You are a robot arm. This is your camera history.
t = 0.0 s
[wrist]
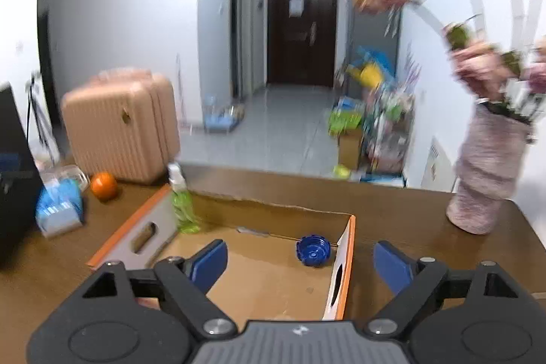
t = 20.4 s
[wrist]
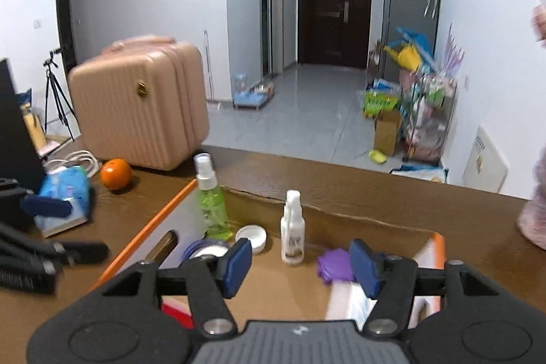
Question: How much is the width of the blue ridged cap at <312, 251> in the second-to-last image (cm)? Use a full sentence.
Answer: To grasp the blue ridged cap at <312, 251> in the second-to-last image, the gripper must open about 5.3 centimeters.

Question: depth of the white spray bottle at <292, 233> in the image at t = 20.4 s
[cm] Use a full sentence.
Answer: From where the picture was taken, the white spray bottle at <292, 233> in the image at t = 20.4 s is about 30.3 centimeters away.

